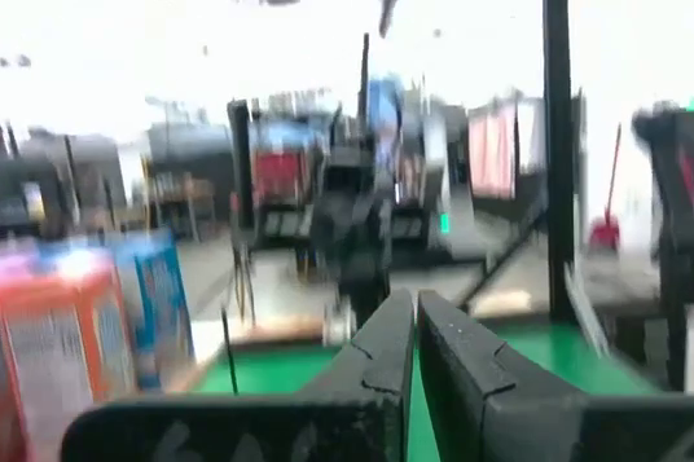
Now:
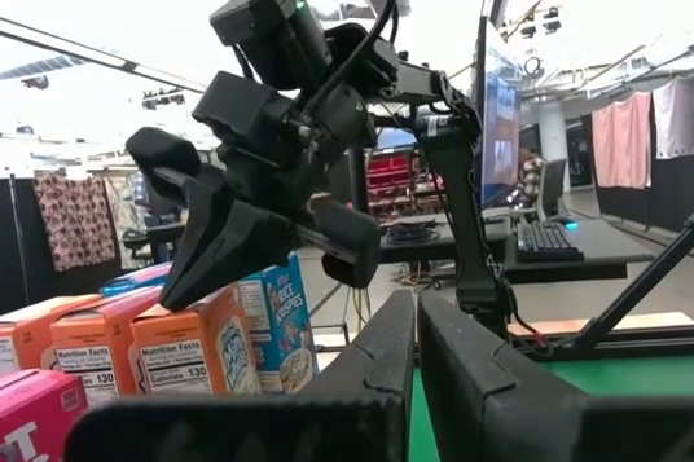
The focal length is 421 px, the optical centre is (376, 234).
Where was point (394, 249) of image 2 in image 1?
[276, 237]
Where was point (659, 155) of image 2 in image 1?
[522, 167]
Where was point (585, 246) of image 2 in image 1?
[456, 241]
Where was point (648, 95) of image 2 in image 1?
[514, 113]
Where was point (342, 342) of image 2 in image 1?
[223, 331]
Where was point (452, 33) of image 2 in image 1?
[345, 34]
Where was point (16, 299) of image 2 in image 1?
out of view
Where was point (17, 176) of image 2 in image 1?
out of view
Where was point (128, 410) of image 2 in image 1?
on the gripper
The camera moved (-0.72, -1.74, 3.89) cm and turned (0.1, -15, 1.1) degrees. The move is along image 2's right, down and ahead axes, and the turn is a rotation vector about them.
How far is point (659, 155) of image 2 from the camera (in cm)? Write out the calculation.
Match in image 1: (522, 167)
Lens distortion: small
With the camera's turn undone = (522, 167) rotated by (-0.1, 15, -1.1) degrees = (660, 154)
Shift in x = 660 − 659 = 1 px, too small to triangulate
Depth by eye ≈ 457.4 cm
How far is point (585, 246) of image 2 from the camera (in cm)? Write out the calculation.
Match in image 1: (456, 241)
Lens distortion: small
With the camera's turn undone = (456, 241) rotated by (-0.1, 15, -1.1) degrees = (579, 240)
Shift in x = 579 − 585 = -6 px, too small to triangulate
Depth by eye ≈ 114.6 cm
